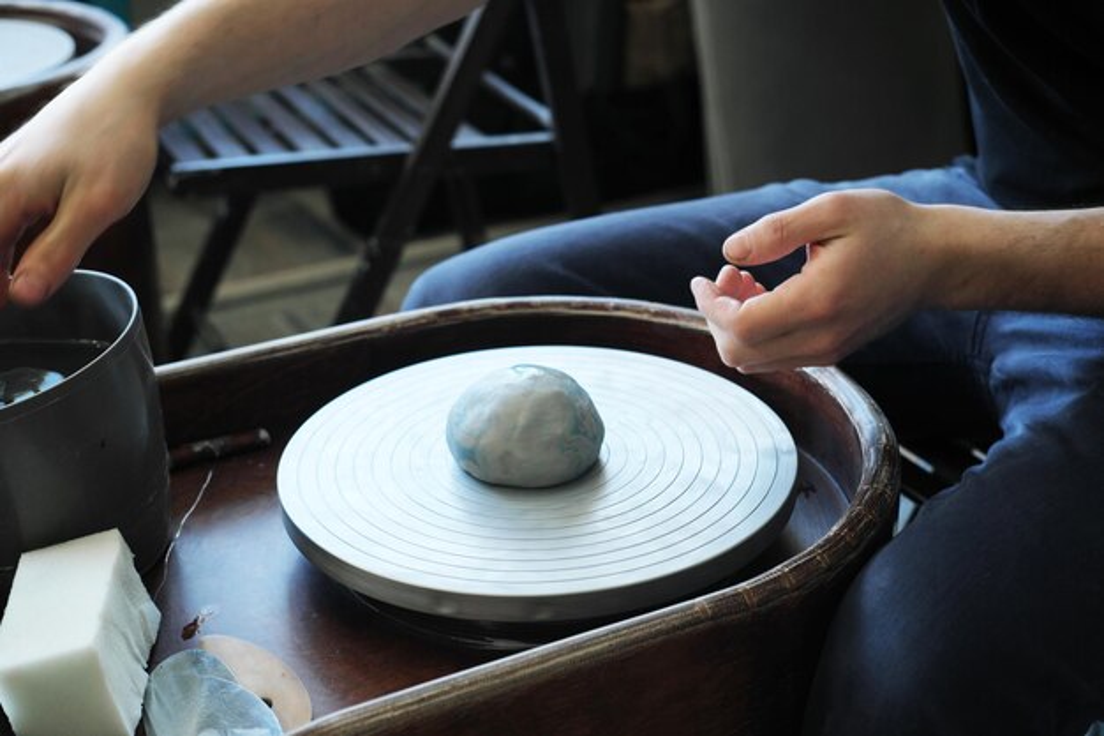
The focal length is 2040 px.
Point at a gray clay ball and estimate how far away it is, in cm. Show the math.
Pixel: (524, 428)
Edge pixels: (447, 428), (604, 428)
Size in the image = 604 - 447 = 157 px
Actual size ≈ 9.0 cm
Depth = focal length * actual size / size in the image = 2040 * 9.0 / 157 = 116.9 cm
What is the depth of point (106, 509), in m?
1.136
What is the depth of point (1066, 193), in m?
1.381
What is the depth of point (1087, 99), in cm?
136.6
